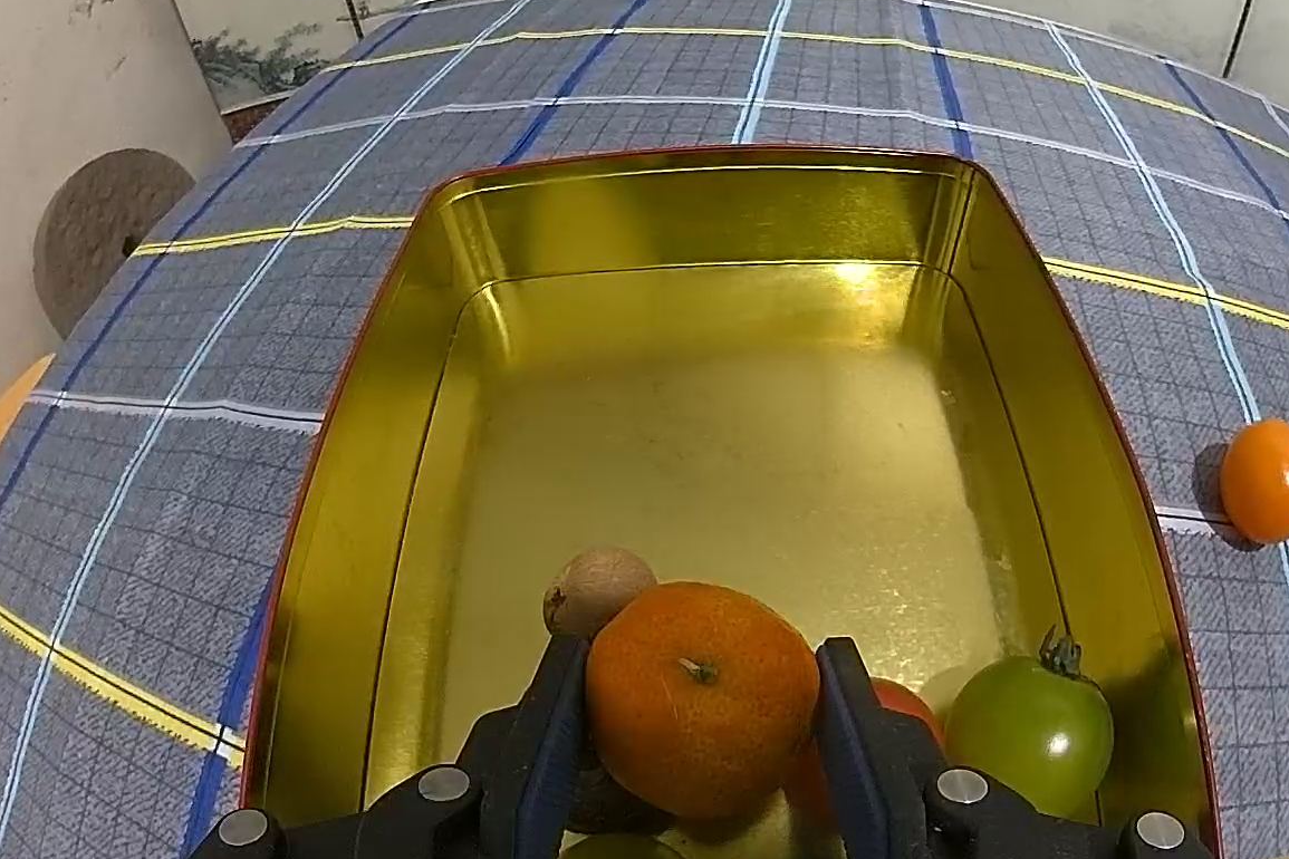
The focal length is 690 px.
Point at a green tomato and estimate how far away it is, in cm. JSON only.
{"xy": [1031, 736], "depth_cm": 11.3}
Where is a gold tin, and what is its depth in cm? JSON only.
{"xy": [696, 195], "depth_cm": 20.5}
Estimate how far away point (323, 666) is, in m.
0.13
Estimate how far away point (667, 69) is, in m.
0.34
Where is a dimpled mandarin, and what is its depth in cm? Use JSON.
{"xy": [702, 700], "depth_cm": 9.9}
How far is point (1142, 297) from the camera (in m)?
0.22
